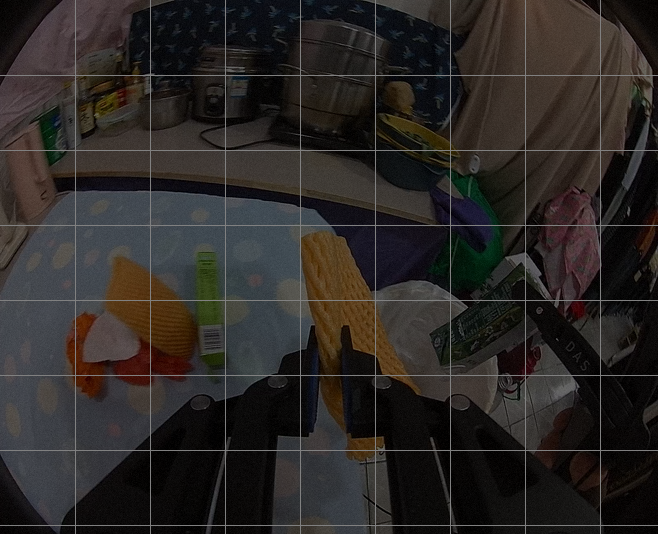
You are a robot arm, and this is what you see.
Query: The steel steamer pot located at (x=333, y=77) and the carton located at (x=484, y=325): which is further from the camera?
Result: The farther one is the steel steamer pot.
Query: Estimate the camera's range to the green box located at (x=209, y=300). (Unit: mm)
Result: Approximately 270 millimetres.
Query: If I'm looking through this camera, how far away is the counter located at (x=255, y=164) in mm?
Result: The camera is 513 millimetres from the counter located at (x=255, y=164).
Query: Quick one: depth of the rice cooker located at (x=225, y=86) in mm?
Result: It's roughly 545 millimetres from the lens.
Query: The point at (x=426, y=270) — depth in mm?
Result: 810 millimetres or so.
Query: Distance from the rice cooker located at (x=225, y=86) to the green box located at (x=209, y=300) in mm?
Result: approx 642 millimetres
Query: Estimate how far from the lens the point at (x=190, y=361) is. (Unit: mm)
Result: It's roughly 248 millimetres from the lens.
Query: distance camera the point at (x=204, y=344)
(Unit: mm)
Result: About 234 millimetres from the camera.
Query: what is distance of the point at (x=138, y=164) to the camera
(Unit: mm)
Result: That's 429 millimetres.
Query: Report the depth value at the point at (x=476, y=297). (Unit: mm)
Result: It's about 814 millimetres away.
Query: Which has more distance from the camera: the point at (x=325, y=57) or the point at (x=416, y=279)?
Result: The point at (x=416, y=279), I'd say.
